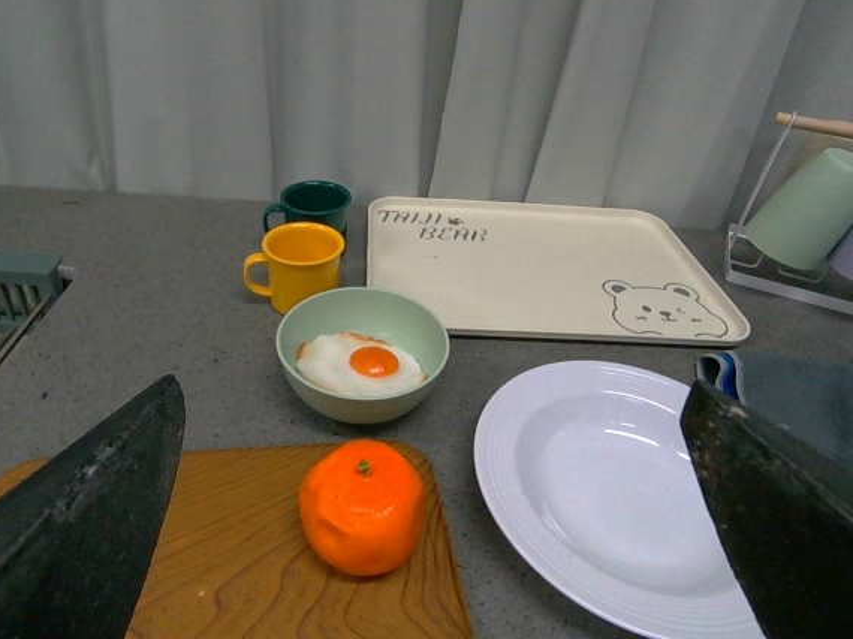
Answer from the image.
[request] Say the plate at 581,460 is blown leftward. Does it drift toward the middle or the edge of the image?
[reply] the middle
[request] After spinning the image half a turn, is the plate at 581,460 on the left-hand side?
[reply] yes
